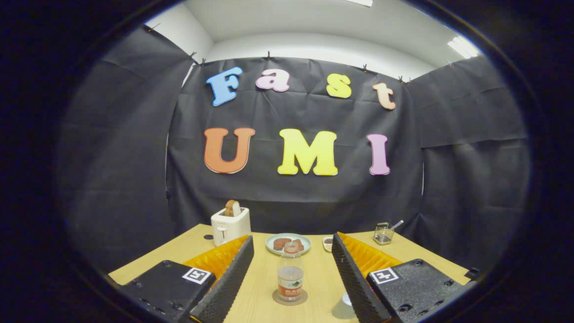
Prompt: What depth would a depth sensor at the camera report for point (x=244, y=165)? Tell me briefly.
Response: It's 72 centimetres away.

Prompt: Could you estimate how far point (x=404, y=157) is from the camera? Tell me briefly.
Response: About 70 centimetres.

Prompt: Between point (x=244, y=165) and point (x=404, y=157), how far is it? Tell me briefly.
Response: Close to 81 centimetres.

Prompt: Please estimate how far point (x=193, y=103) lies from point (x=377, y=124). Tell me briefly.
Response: Roughly 97 centimetres in a straight line.

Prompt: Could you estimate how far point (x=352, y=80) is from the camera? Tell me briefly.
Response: Depth: 73 centimetres.

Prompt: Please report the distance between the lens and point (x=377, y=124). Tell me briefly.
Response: The depth is 72 centimetres.

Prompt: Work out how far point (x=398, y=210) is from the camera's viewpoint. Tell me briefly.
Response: 70 centimetres, roughly.

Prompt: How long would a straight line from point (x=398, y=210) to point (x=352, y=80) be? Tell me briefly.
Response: ~85 centimetres

